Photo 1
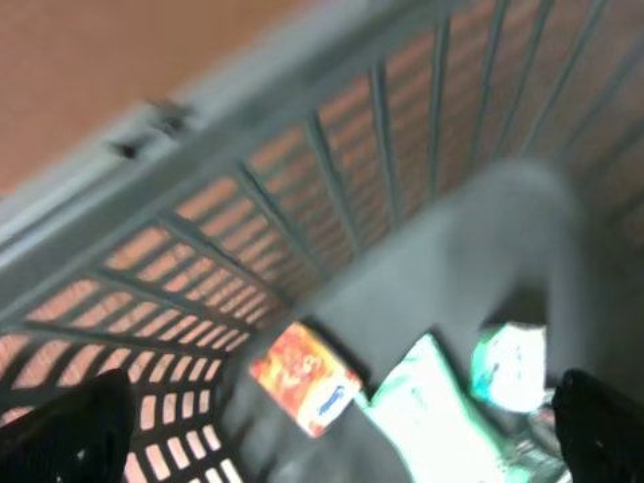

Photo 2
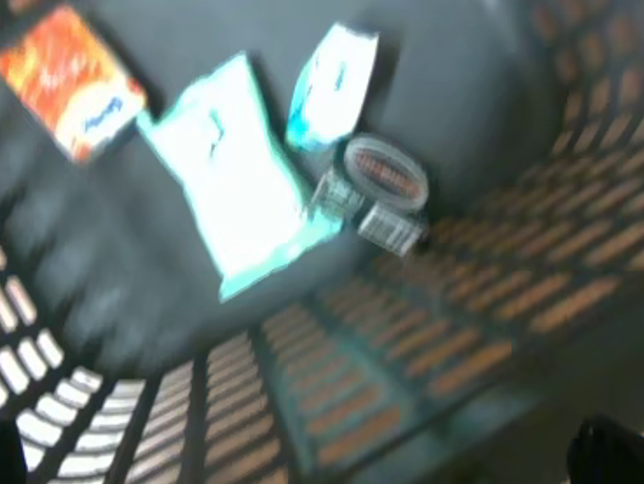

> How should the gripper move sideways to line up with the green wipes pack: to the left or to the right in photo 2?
Left
